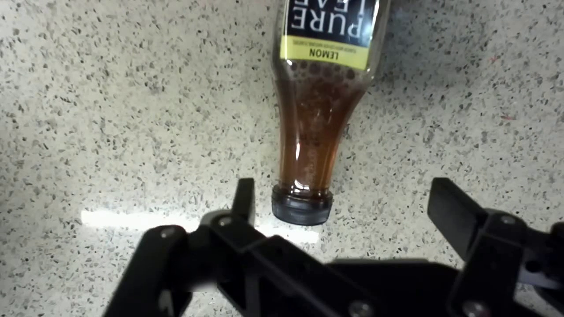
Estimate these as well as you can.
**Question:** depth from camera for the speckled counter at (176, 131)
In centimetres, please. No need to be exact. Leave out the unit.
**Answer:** 24

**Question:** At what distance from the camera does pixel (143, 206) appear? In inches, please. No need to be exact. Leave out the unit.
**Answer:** 10

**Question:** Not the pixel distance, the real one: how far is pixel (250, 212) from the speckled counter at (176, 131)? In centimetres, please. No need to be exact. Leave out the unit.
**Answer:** 14

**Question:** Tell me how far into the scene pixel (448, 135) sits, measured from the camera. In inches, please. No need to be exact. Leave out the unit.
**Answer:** 10

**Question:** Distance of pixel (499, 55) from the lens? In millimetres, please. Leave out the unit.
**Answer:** 250

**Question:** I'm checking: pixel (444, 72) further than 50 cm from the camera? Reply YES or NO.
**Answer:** NO

